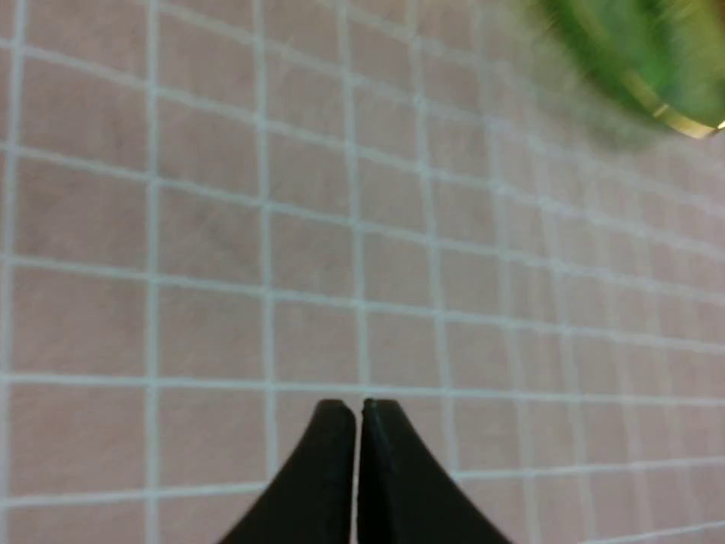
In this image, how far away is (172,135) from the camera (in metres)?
0.265

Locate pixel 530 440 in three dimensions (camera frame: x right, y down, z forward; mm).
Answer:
(87, 88, 356)

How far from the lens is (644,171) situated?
0.495 m

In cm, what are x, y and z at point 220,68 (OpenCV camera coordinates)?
(-5.9, -8.5, 28.6)

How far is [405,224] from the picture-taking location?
333mm

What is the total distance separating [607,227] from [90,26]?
1.080 feet

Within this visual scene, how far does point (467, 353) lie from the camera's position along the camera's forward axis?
0.341 metres

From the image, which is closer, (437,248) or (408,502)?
(408,502)

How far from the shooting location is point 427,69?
0.371m

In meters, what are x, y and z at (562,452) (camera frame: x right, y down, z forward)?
(0.108, 0.097, 0.371)

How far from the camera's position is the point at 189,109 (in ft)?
0.893

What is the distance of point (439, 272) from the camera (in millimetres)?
341

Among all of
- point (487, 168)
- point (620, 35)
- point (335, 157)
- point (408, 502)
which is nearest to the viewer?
point (408, 502)

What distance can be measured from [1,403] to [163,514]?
0.066 m

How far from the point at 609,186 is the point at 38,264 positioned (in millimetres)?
364

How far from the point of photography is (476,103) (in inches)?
15.40

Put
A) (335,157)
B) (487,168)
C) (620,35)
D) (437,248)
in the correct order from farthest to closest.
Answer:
(620,35), (487,168), (437,248), (335,157)

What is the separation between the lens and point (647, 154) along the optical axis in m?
0.505

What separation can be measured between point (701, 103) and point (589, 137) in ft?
0.449

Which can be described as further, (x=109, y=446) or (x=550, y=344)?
(x=550, y=344)

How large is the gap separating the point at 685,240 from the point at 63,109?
1.426 feet

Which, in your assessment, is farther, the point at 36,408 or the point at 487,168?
the point at 487,168

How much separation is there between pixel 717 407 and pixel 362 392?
12.36 inches
